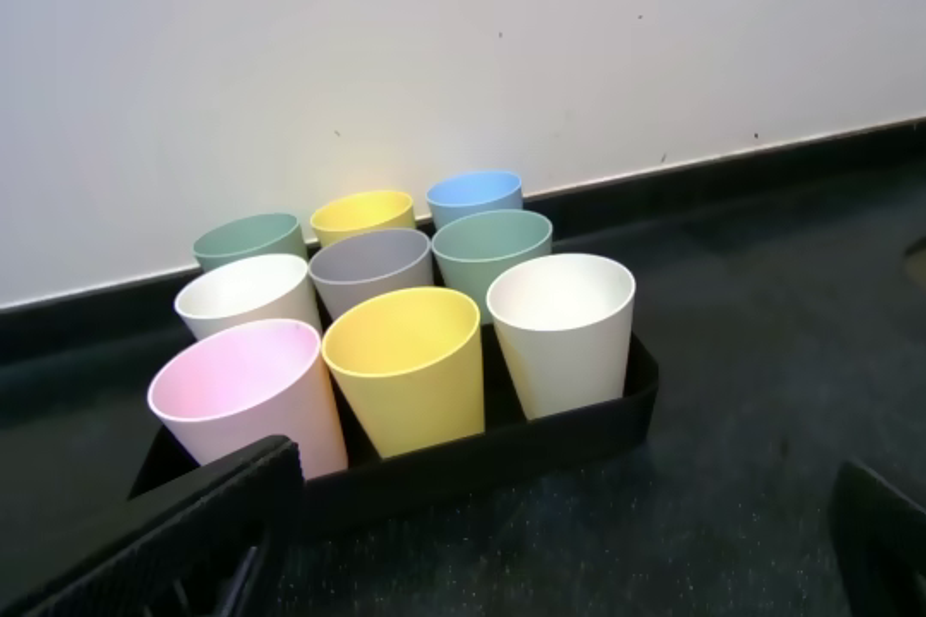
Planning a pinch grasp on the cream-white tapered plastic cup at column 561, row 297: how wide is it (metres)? Something like 0.064 m.
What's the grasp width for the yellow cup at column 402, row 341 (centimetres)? 6.4 cm, roughly.
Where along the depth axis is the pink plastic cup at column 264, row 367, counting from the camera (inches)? The camera is 11.3 in from the pink plastic cup at column 264, row 367.
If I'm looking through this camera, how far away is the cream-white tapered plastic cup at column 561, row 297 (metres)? 0.310 m or so.
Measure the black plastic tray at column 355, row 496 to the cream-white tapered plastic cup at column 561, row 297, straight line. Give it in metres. It's about 0.146 m.
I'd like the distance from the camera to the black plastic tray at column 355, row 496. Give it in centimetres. Around 26.2 cm.
